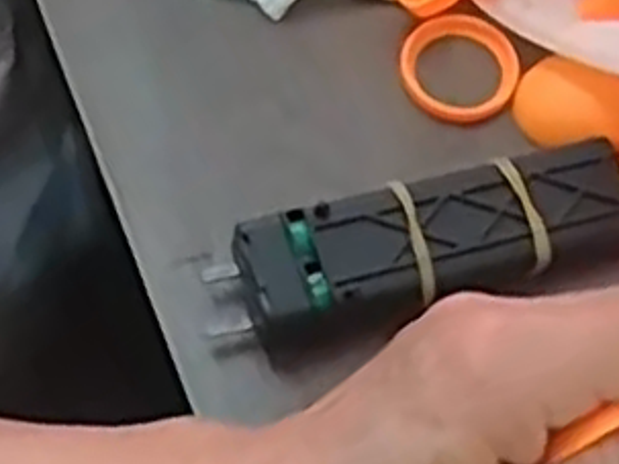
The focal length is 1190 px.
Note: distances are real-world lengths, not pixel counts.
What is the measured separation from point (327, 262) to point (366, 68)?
0.251ft

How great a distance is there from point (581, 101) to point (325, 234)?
96 millimetres

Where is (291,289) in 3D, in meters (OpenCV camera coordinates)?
(-0.005, 0.014, 0.304)

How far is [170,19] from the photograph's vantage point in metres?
0.37

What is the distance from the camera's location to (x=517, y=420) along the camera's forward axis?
0.24 m

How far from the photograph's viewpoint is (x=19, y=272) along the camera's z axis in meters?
0.53

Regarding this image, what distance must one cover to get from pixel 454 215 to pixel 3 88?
7.52 inches

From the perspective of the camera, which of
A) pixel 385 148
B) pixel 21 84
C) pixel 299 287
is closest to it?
pixel 299 287

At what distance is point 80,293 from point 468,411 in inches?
17.55

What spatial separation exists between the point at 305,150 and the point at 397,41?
4.7cm

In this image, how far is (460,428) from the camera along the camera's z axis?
0.774 ft

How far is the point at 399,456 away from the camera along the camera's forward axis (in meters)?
0.24

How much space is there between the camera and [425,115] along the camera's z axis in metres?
0.35

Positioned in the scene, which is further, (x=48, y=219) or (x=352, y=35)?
(x=48, y=219)

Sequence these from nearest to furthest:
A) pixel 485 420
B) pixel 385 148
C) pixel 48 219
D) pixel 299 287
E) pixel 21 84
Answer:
pixel 485 420 → pixel 299 287 → pixel 385 148 → pixel 21 84 → pixel 48 219

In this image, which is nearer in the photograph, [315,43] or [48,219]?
[315,43]

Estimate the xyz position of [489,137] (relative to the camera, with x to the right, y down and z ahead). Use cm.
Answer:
(5.3, -2.8, 35.1)

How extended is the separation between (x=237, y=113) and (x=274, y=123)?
1.2cm

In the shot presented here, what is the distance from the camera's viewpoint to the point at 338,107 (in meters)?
0.35

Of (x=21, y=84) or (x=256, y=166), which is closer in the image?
(x=256, y=166)

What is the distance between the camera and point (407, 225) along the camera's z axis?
1.028ft

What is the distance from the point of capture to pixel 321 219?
31.2 cm

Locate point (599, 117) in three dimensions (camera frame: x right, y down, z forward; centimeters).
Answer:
(8.6, -3.4, 35.0)
